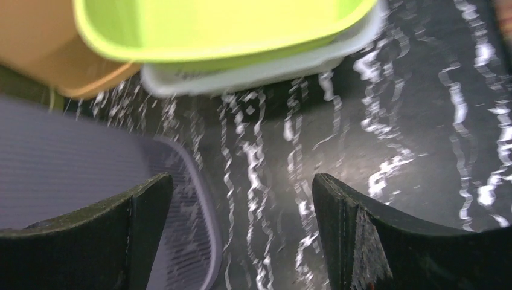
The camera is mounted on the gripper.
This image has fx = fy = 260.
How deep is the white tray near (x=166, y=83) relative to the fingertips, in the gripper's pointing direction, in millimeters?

Approx. 164 millimeters

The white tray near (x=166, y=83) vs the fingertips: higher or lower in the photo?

Higher

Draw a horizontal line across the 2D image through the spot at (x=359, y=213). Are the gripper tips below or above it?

Above

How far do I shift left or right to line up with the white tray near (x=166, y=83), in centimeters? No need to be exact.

9 centimeters to the left

